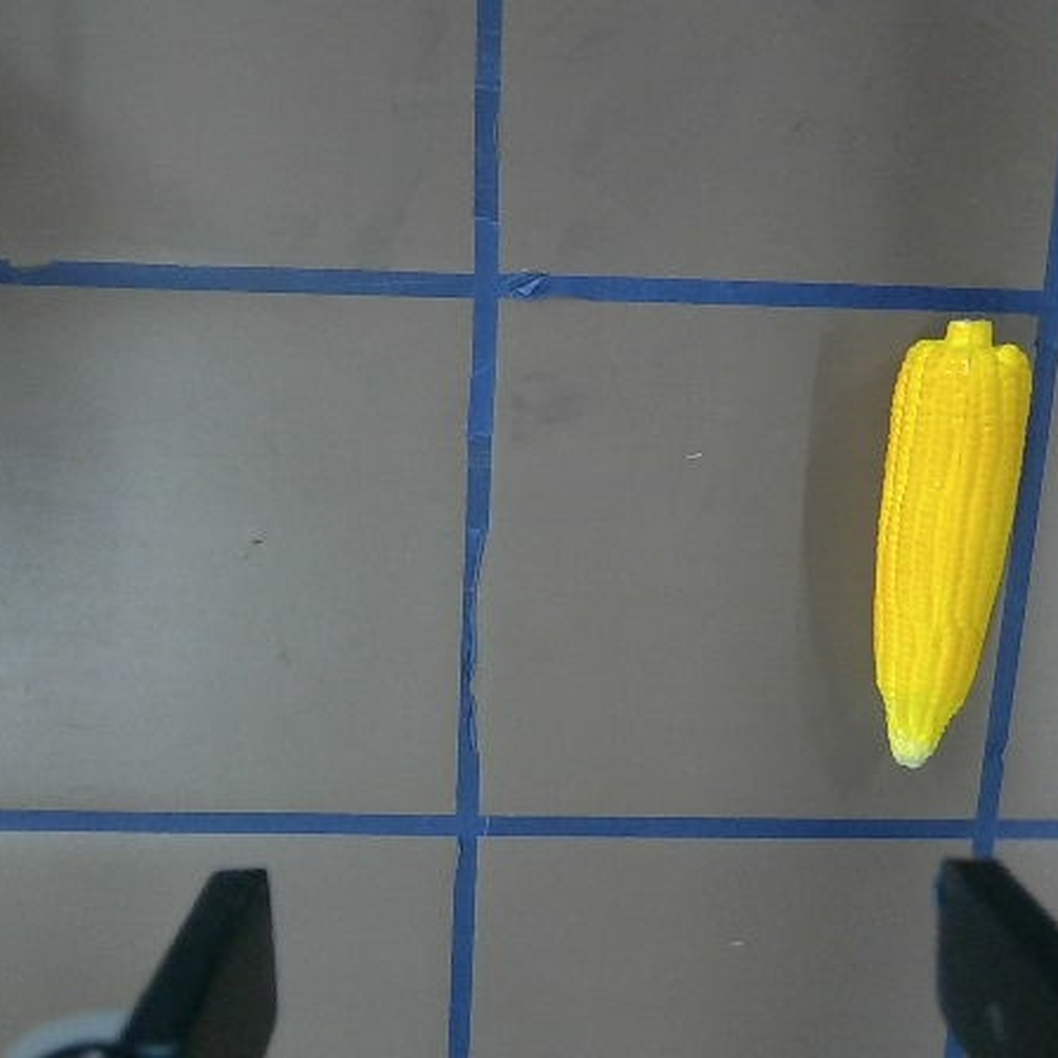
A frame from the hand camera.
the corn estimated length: 18.8 centimeters
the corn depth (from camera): 41.5 centimeters
